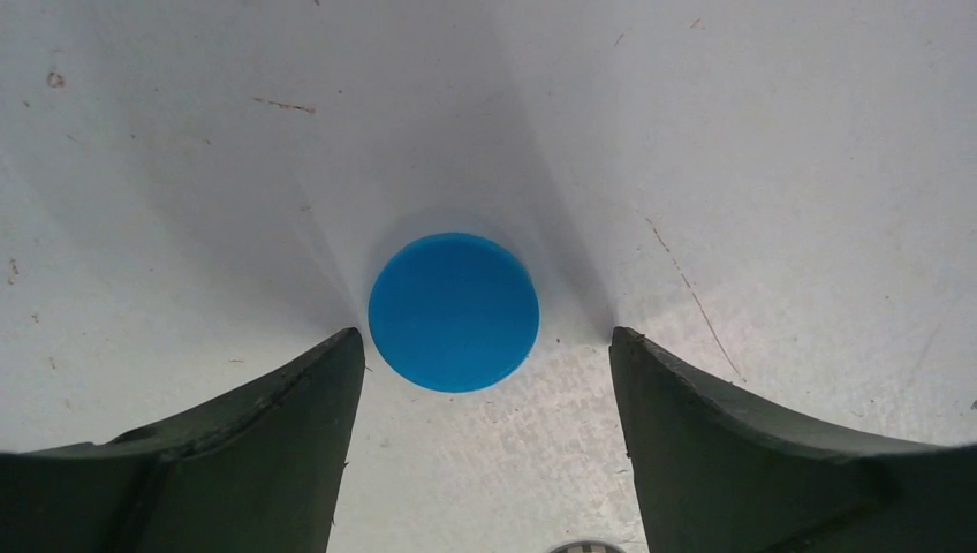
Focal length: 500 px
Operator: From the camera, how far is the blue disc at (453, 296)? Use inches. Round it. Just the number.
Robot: 6
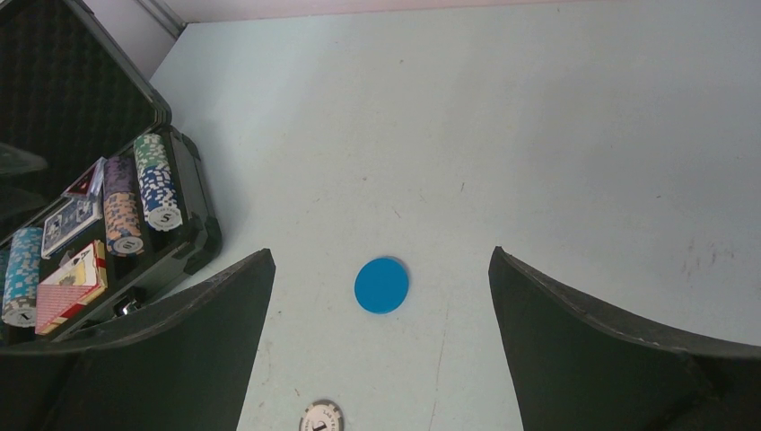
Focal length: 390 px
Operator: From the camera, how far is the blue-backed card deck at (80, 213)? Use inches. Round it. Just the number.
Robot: 19
